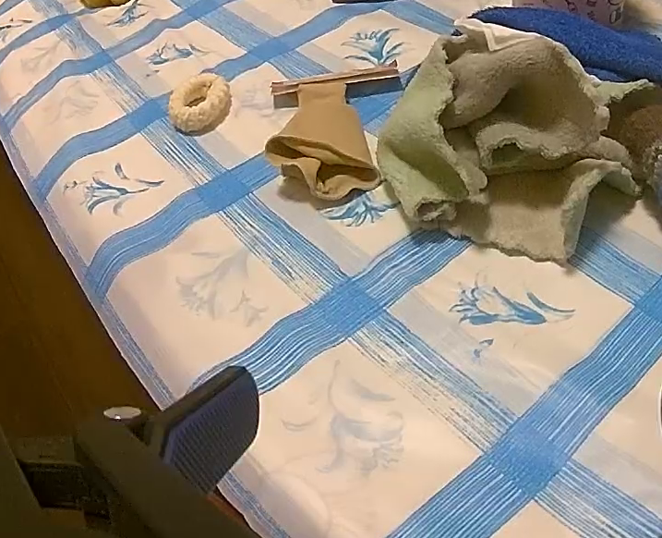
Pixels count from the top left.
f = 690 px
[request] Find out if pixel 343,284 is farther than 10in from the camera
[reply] yes
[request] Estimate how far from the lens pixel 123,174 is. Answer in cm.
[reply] 43.7cm
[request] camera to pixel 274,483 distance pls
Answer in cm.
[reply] 28.4cm
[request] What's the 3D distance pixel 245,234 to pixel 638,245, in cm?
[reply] 21.4cm
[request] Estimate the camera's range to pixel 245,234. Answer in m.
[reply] 0.384m
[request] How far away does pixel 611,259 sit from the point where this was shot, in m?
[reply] 0.332m
